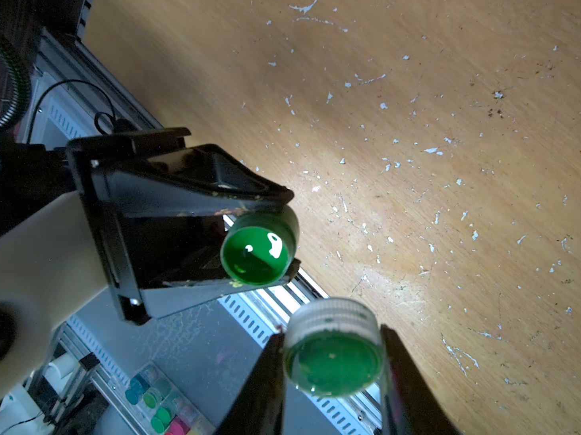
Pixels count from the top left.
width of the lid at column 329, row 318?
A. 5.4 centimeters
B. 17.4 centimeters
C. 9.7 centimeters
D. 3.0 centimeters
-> D
